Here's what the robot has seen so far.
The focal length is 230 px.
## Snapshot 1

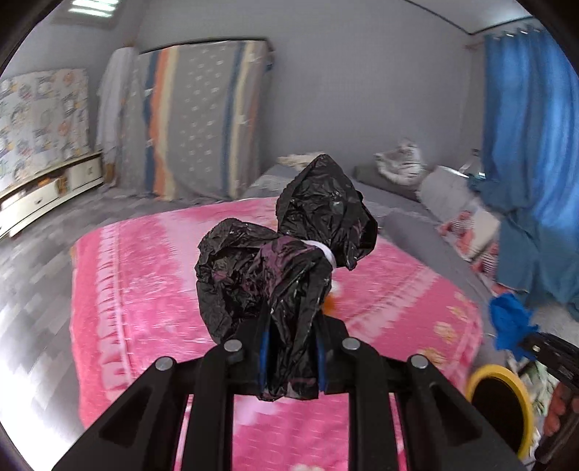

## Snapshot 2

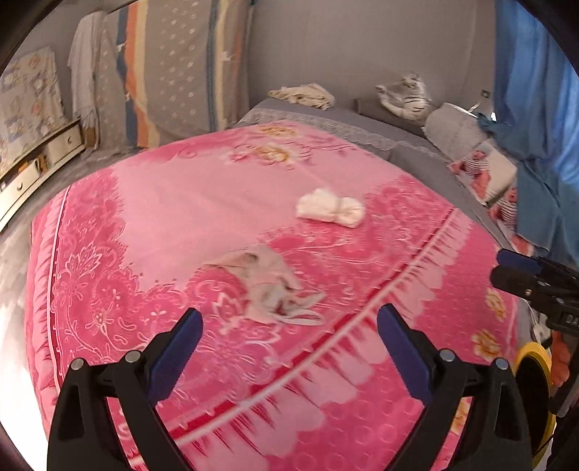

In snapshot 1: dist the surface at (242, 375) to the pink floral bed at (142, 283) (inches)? 13.1 inches
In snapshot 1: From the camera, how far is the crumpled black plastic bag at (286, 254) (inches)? 4.2 inches
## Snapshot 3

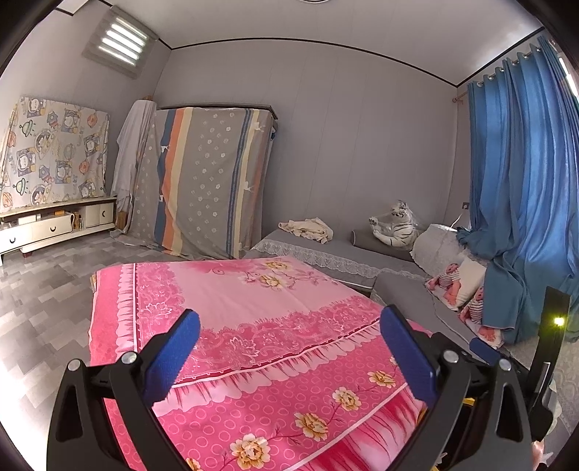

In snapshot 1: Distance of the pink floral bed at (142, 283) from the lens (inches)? 12.1 inches
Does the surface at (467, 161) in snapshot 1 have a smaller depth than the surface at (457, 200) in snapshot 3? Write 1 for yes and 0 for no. 1
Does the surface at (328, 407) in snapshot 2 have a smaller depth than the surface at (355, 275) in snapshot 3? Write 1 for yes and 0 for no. 1
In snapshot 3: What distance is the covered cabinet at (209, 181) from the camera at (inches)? 83.9 inches
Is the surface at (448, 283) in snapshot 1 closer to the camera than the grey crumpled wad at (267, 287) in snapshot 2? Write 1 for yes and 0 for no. 0
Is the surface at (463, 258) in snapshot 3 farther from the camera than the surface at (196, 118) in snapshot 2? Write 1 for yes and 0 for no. 0
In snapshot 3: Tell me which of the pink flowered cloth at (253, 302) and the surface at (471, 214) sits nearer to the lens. the pink flowered cloth at (253, 302)
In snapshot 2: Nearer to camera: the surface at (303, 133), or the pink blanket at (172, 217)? the pink blanket at (172, 217)
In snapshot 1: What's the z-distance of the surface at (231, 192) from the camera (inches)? 79.9 inches
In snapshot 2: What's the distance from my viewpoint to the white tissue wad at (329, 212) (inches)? 10.4 inches
